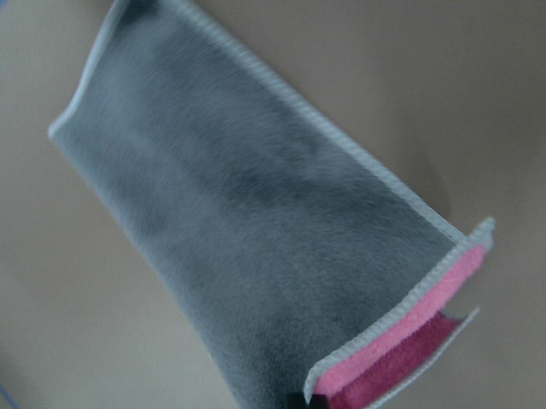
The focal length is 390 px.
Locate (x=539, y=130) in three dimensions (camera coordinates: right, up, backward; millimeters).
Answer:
(113, 31, -167)

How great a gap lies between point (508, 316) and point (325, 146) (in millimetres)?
129

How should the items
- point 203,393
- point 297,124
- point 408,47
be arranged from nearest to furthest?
1. point 408,47
2. point 297,124
3. point 203,393

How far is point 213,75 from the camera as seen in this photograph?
0.205 m

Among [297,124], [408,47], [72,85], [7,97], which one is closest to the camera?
[408,47]

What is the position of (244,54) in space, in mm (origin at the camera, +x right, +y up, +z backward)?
(-14, 74, -196)

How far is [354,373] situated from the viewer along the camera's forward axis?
16.3 centimetres

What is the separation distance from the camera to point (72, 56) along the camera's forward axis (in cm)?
23.0

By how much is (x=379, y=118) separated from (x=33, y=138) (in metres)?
0.227

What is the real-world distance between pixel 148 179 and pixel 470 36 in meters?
0.181

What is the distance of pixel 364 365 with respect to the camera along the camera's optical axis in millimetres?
166

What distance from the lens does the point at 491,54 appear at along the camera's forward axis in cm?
16.3

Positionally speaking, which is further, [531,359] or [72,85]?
[72,85]

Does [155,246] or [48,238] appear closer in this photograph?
[155,246]

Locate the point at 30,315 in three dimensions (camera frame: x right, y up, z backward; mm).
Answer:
(-210, -97, -338)

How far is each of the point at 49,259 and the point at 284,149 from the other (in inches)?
8.59

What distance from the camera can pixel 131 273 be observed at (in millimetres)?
277

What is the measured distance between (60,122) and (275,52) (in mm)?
151

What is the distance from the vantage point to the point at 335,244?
20.3 centimetres

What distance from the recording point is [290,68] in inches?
7.48

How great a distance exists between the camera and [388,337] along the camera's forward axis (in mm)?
167

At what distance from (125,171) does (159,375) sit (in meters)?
0.167
